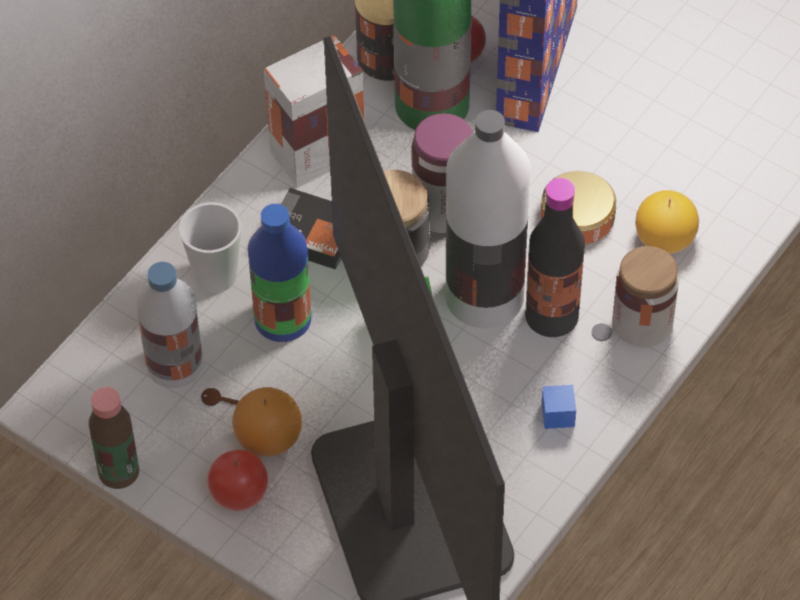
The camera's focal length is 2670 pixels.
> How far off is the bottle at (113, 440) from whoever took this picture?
9.0ft.
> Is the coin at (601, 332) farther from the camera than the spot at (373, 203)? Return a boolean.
true
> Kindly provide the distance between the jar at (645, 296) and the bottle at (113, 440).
roughly 1.9ft
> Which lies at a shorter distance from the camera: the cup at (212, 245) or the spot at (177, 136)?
The cup at (212, 245) sits closer.
